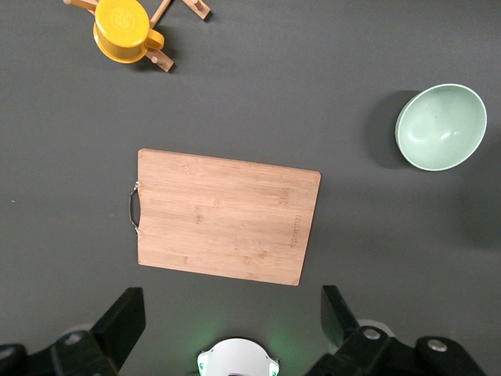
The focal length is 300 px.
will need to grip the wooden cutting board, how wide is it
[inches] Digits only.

12.7

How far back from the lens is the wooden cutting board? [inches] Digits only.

22.7

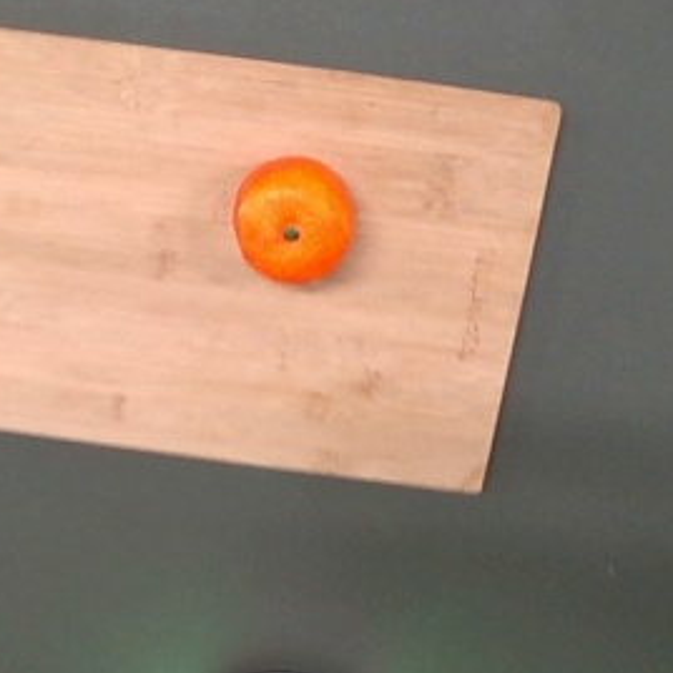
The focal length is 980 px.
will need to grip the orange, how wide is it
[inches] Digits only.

2.5

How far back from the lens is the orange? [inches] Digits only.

19.9

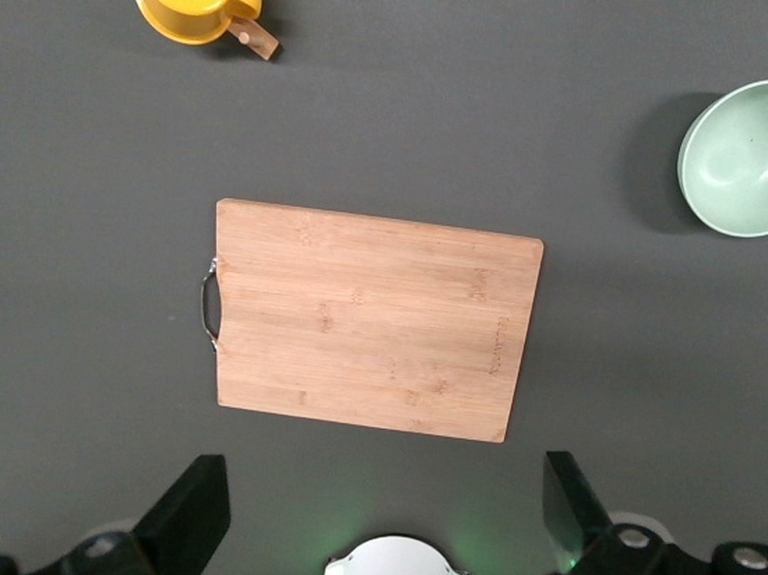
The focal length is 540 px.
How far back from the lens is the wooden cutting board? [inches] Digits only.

22.6

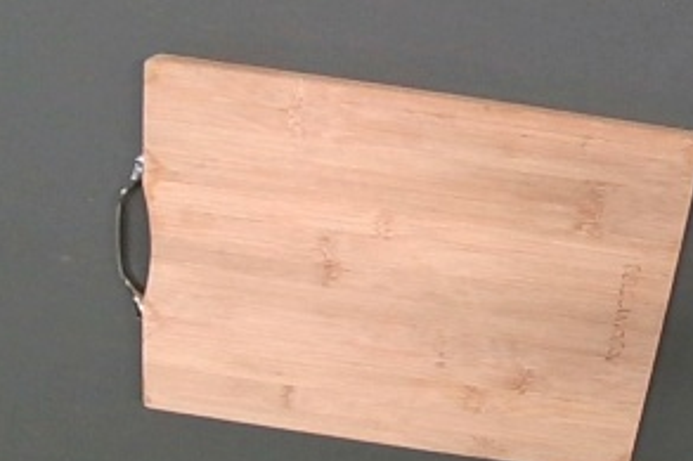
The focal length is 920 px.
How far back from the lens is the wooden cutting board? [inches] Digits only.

22.5

